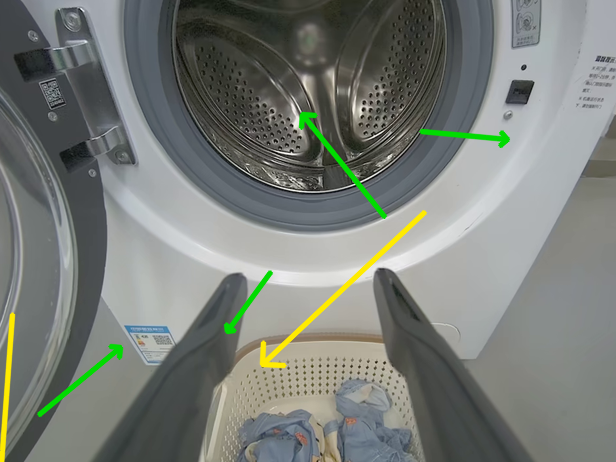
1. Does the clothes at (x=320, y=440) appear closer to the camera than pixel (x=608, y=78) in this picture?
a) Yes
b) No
b)
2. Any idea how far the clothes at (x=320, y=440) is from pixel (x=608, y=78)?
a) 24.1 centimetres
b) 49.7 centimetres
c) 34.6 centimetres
b)
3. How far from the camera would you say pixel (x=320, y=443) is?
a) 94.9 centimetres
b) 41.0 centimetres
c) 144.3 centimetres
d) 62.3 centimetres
b)
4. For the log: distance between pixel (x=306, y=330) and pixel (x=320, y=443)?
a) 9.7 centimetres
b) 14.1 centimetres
b)
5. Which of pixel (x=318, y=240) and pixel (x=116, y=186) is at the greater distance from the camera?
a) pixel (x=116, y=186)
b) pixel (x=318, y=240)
b)
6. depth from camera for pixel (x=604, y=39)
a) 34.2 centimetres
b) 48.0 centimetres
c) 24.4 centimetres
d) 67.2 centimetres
c)
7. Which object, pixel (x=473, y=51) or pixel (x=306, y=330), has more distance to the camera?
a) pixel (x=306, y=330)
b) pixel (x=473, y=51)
a)
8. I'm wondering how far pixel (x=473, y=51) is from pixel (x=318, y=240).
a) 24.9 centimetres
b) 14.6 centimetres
a)
